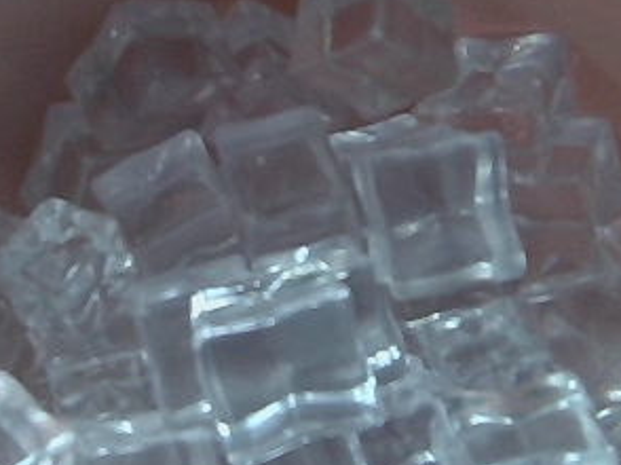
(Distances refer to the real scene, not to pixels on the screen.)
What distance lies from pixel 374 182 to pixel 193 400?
4.8cm

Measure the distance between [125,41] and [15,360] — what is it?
61 millimetres

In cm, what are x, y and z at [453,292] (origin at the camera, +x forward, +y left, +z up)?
(17.8, -2.5, -1.1)

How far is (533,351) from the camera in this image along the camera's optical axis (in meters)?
0.18

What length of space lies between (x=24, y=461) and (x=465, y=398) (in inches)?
2.97

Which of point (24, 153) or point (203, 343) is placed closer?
point (203, 343)

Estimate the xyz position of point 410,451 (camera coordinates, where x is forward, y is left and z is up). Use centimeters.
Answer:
(17.4, -1.7, -3.7)

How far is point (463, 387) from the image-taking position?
0.18m

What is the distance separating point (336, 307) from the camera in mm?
160

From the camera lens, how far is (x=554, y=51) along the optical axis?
191 millimetres

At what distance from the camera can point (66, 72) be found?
18.0 cm

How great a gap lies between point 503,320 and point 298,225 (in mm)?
40

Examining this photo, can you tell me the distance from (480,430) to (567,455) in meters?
0.01

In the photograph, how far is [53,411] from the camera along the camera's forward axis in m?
0.17

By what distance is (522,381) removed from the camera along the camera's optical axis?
17.6 centimetres

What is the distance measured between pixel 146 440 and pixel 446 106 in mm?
83

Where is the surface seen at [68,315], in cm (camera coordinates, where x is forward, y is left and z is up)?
(17.4, 4.3, -1.5)

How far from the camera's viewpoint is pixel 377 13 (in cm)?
18.0

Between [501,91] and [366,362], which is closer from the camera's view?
[366,362]

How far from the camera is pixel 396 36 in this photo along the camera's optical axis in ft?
0.60
